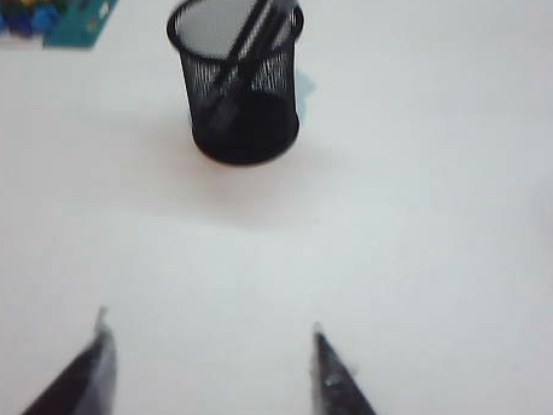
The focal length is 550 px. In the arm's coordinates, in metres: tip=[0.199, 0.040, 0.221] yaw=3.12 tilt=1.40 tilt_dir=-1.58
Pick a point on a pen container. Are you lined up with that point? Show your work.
Pen container: at (237, 81)
Going straight down, the gripper lands: below the image
Offset right in the image ≈ -0.018 m
Offset up in the image ≈ 0.235 m
Image right, in the arm's axes = (cos(yaw), sin(yaw)) = (cos(3.12), sin(3.12)) = (-1.000, 0.022)
Image up, in the arm's axes = (-sin(yaw), cos(yaw)) = (-0.022, -1.000)
Move = offset right * image right + offset up * image up = -0.018 * (-1.000, 0.022) + 0.235 * (-0.022, -1.000) = (0.013, -0.235) m
Goal = tip + move = (0.199, 0.040) + (0.013, -0.235) = (0.212, -0.195) m
Length of the move = sqrt(0.013^2 + (-0.235)^2) = 0.235 m
Lined up (within 0.02 m)? 0.235 >= 0.02, so no
